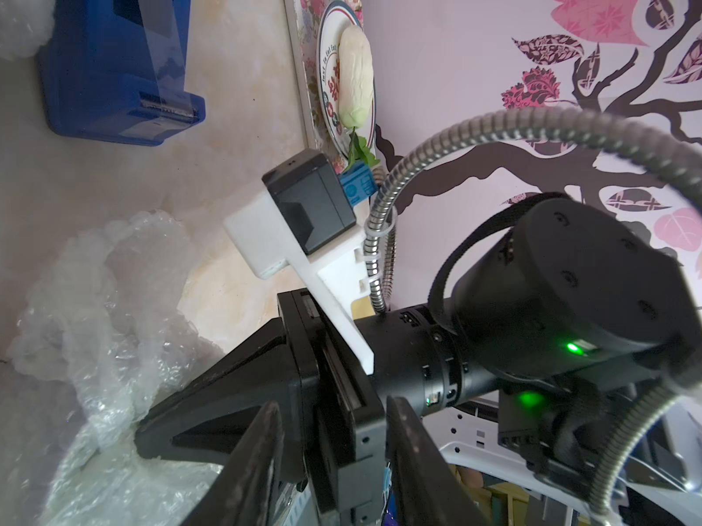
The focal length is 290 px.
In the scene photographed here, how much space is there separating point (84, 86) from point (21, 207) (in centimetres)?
6.8

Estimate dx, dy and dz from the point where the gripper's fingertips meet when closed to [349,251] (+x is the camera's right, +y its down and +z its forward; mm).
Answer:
(6, -53, 24)

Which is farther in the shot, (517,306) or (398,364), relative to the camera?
(398,364)

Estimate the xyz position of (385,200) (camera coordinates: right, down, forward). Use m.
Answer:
(0.014, -0.025, 0.125)

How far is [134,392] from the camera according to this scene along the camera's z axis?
0.390ft

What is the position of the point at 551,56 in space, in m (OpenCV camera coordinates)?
(0.312, -0.304, 0.478)

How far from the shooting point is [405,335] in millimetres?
165

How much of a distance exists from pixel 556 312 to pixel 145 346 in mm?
163

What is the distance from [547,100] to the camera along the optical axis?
0.50 m

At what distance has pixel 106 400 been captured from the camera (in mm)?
111

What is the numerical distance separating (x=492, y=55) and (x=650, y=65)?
8.18 inches

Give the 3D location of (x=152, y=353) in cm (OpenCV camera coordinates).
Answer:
(-8.8, 3.7, 12.5)

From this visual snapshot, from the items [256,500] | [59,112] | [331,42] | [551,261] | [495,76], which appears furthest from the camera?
[495,76]

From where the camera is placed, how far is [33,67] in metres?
0.14

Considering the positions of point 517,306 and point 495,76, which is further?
point 495,76

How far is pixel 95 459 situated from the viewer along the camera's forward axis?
0.11 meters

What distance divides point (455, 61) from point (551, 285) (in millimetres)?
536

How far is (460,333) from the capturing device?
0.16 meters

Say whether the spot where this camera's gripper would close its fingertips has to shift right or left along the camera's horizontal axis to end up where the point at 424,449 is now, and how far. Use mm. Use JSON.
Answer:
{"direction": "right", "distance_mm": 25}

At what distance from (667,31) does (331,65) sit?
462mm

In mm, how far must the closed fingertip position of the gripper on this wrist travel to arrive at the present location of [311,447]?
60

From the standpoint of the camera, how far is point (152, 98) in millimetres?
136

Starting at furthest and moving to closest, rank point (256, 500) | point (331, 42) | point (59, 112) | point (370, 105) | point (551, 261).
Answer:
1. point (370, 105)
2. point (331, 42)
3. point (59, 112)
4. point (551, 261)
5. point (256, 500)

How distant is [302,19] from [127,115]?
29.7 cm

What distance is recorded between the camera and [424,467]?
0.07m

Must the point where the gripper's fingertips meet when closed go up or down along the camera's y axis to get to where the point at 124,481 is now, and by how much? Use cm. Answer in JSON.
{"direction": "down", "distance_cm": 3.7}

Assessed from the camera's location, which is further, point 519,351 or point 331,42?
point 331,42
